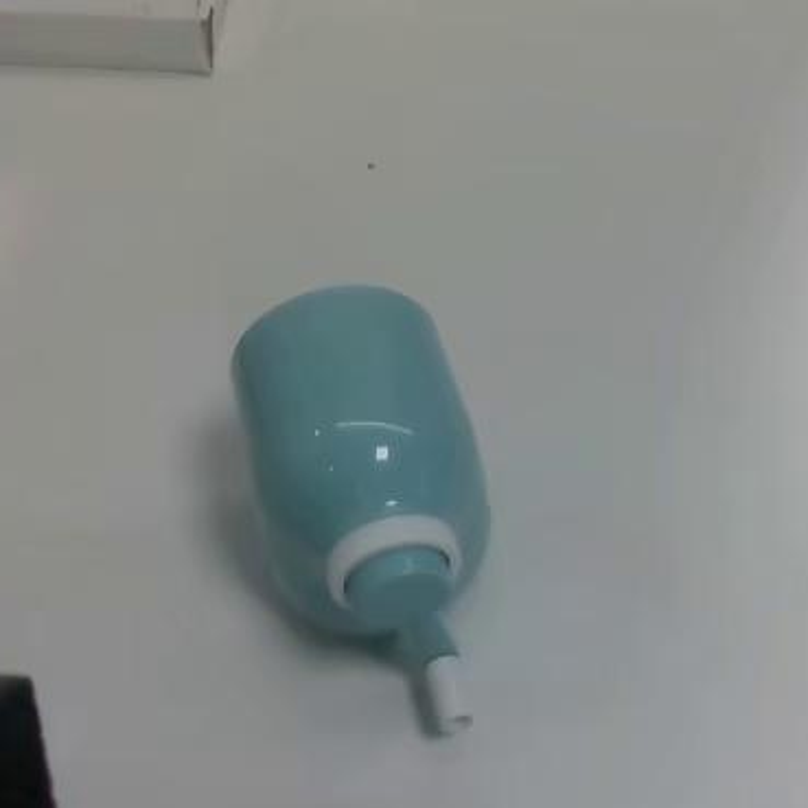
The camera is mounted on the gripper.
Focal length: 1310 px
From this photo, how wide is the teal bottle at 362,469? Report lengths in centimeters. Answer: Approx. 6.3 centimeters
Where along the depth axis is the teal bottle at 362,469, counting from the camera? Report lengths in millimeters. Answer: Approx. 342 millimeters
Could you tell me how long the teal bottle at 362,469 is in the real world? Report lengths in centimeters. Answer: Approx. 11.2 centimeters
